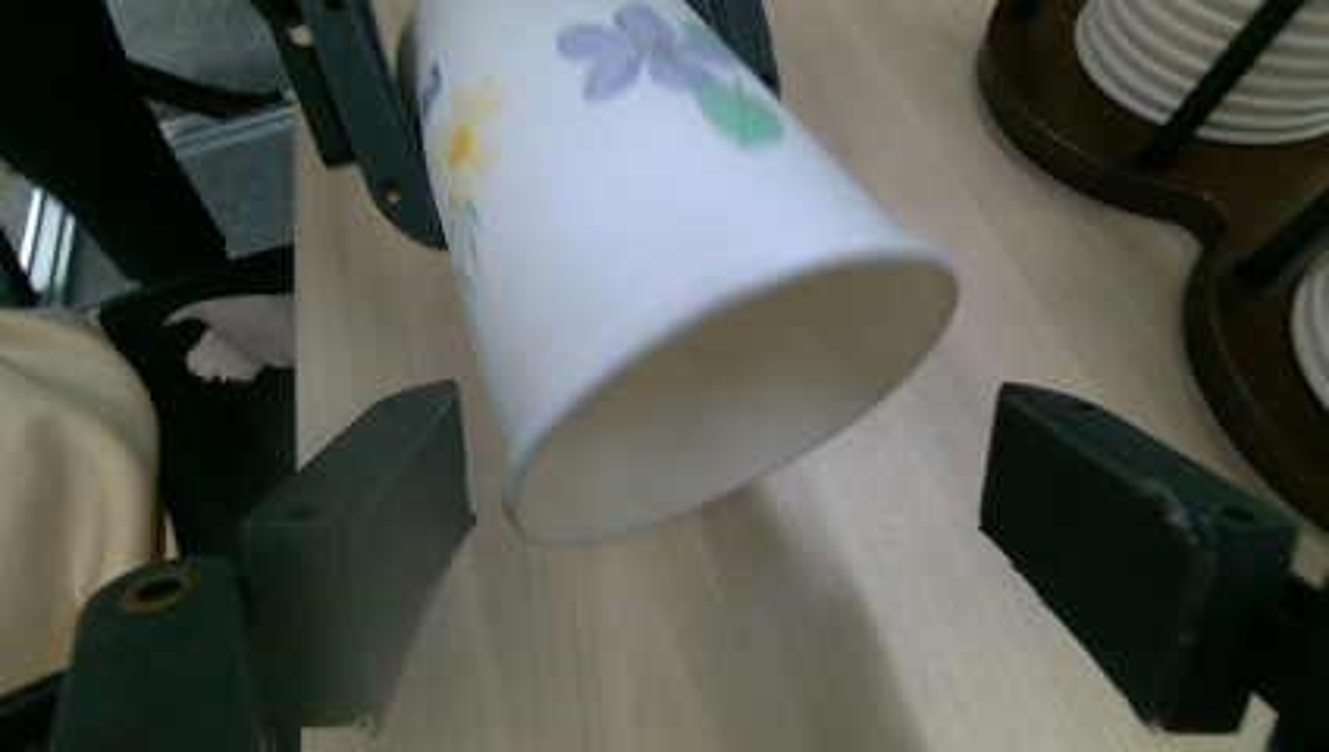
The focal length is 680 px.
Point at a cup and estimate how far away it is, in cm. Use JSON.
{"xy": [706, 305], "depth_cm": 6.3}
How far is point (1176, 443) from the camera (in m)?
0.151
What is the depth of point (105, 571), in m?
0.189
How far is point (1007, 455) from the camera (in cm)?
8.9
